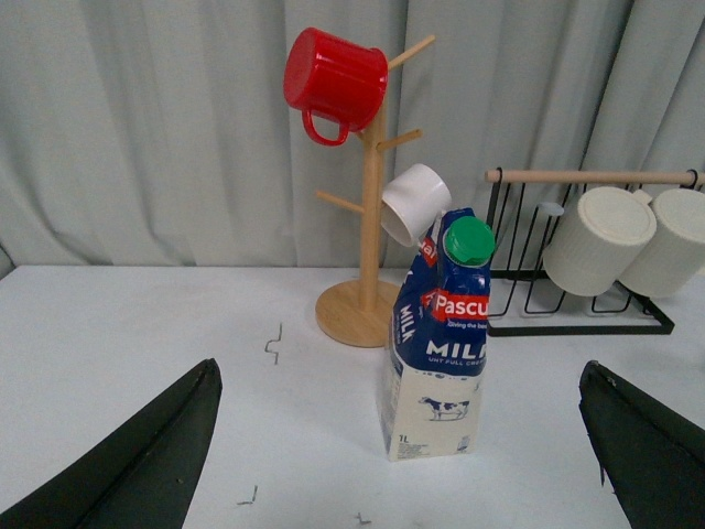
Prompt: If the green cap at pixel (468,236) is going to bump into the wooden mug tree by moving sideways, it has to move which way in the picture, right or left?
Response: left

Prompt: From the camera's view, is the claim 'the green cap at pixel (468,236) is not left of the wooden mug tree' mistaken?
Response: no

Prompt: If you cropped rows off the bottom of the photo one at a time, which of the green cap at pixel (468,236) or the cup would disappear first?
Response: the green cap

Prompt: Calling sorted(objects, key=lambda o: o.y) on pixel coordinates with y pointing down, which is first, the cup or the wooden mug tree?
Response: the cup

